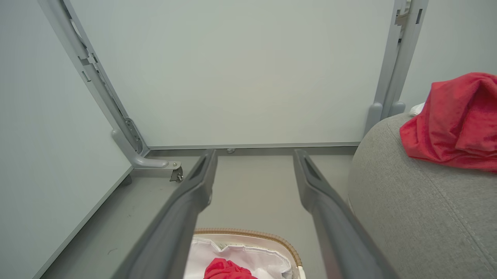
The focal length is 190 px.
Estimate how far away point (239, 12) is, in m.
0.495
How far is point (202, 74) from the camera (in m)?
0.609
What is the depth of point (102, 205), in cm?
68.0
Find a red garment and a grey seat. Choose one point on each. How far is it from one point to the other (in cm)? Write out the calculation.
Red garment: pixel (449, 134), depth ≈ 20.7 cm
Grey seat: pixel (423, 204), depth ≈ 22.4 cm
Offset in the image plane ≈ 8.7 cm
Depth offset = 22.4 - 20.7 = 1.7 cm
Distance = sqrt(offset in the image plane^2 + depth offset^2) = sqrt(8.7^2 + 1.7^2) = 8.9 cm
